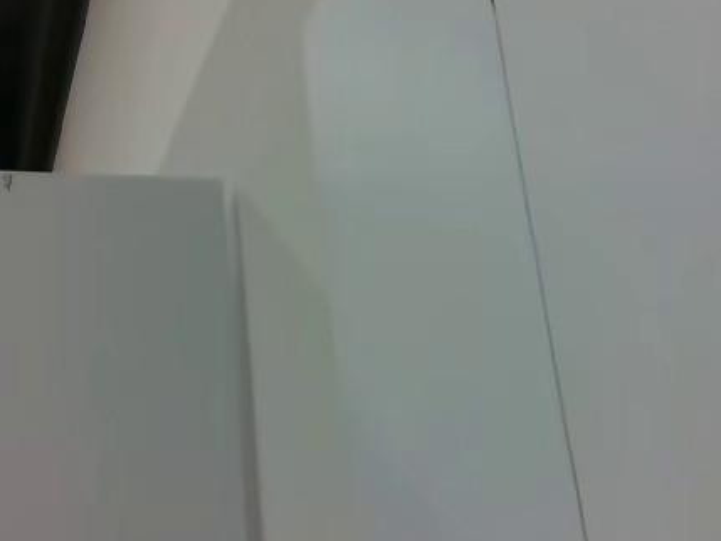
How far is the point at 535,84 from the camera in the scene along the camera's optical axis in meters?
0.65

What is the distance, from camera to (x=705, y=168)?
1.665 feet

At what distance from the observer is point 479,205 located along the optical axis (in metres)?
0.71

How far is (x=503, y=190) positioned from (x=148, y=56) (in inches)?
55.54

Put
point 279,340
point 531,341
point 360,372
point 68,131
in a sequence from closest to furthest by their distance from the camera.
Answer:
point 531,341, point 360,372, point 279,340, point 68,131

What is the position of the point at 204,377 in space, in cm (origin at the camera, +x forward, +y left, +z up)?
(137.7, 21.1, -14.5)

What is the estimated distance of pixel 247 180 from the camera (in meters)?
1.30

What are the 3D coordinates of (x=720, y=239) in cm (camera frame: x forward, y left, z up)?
(49.6, -17.6, 1.5)

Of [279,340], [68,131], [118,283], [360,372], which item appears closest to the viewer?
[360,372]

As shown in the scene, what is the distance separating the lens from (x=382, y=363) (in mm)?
862

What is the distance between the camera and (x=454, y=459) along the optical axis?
2.404ft

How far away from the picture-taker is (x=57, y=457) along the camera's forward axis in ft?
4.34

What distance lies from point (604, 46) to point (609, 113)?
0.04 meters

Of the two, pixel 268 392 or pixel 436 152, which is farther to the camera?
pixel 268 392

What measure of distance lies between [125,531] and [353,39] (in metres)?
0.71

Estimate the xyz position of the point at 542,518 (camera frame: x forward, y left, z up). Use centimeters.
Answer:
(62.8, -11.3, -15.5)

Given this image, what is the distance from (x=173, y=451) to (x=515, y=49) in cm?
84.1

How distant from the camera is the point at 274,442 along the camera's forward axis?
116.1 cm

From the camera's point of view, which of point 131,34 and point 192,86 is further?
point 131,34

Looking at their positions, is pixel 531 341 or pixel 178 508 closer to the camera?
pixel 531 341

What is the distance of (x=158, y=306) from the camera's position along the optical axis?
1.42 metres

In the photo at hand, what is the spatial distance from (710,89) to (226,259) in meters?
1.01

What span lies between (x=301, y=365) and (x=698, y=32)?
0.64 m
